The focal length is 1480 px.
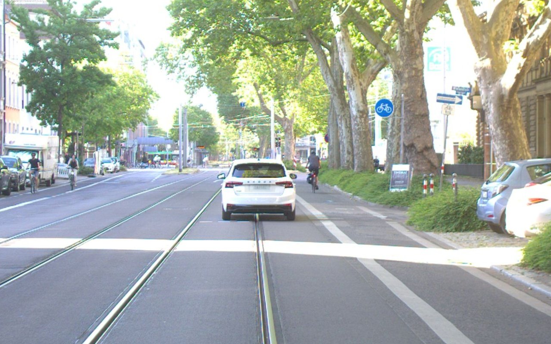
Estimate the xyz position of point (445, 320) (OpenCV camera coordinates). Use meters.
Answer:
(1.63, 1.42, 14.24)

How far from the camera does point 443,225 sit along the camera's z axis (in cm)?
3120

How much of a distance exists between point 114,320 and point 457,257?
35.9 feet

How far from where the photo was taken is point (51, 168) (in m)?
66.4

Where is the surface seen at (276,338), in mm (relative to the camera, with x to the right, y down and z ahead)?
(9, 1412, 12650)

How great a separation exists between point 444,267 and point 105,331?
31.6 ft

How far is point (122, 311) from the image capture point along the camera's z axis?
567 inches

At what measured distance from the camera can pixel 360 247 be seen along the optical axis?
24939mm

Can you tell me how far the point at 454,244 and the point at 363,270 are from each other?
7397 mm

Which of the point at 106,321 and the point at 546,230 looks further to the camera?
the point at 546,230

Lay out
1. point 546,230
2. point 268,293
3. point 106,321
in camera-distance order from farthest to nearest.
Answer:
point 546,230, point 268,293, point 106,321

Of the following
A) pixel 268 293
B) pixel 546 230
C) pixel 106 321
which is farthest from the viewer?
pixel 546 230

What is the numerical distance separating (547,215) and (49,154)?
4538 centimetres

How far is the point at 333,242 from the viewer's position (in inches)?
1026

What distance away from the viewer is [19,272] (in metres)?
19.0

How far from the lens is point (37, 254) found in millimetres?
22415

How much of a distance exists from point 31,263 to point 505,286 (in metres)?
6.53

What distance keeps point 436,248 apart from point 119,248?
18.2ft

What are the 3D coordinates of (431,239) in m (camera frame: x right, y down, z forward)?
(2.97, 1.28, 28.25)

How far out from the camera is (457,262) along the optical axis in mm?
22766

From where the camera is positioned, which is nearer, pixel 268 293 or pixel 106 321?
pixel 106 321

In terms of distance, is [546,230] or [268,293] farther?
[546,230]

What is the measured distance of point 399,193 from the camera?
45526 millimetres
